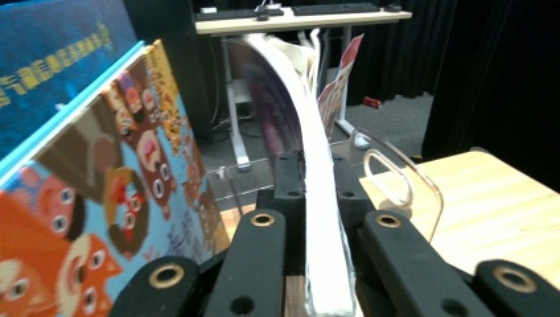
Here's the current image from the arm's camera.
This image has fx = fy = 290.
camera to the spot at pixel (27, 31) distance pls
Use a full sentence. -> In this image, the depth of the spot at pixel (27, 31) is roughly 0.108 m.
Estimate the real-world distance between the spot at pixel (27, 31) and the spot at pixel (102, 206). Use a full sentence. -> distance from the spot at pixel (27, 31) to the spot at pixel (102, 206) is roughly 0.072 m
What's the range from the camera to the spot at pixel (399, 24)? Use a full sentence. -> The spot at pixel (399, 24) lies at roughly 2.061 m from the camera.
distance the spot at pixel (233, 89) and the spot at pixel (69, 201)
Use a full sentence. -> A straight line from the spot at pixel (233, 89) to the spot at pixel (69, 201) would be 1.669 m long.
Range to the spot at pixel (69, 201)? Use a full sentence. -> From the lens, the spot at pixel (69, 201) is about 0.097 m away.
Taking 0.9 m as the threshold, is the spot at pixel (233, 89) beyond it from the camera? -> Yes
